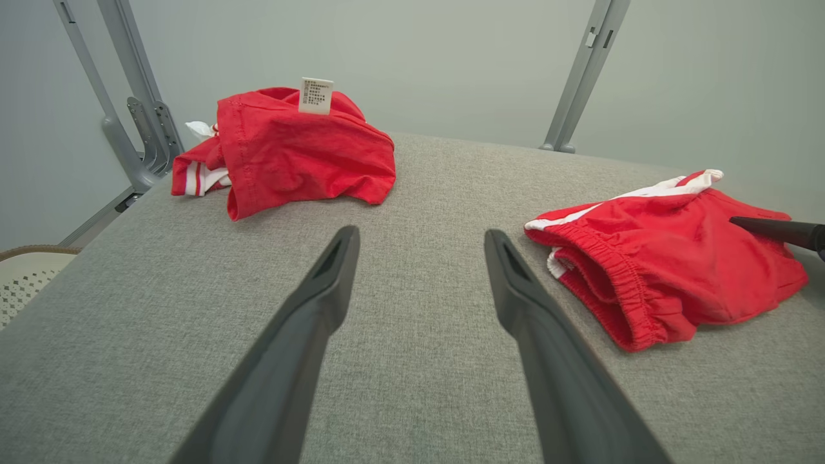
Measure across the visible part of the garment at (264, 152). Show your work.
True size ≈ 20.4 cm
Edge pixels: (173, 163), (390, 138)
Apparent size = √((390 - 173)² + (163 - 138)²) = 218 px
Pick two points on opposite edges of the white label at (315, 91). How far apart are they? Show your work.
True size ≈ 2.6 cm
Edge pixels: (313, 113), (317, 79)
Apparent size = √((317 - 313)² + (113 - 79)²) = 34 px
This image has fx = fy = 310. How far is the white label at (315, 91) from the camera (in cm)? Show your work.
Depth = focal length × true size / apparent size = 310 × 2.6 / 34 = 23.7 cm
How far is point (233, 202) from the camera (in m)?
0.253
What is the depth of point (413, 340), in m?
0.202
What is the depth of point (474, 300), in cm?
22.6
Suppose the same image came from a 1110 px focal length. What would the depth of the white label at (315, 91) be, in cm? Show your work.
Depth = focal length × true size / apparent size = 1110 × 2.6 / 34 = 84.9 cm
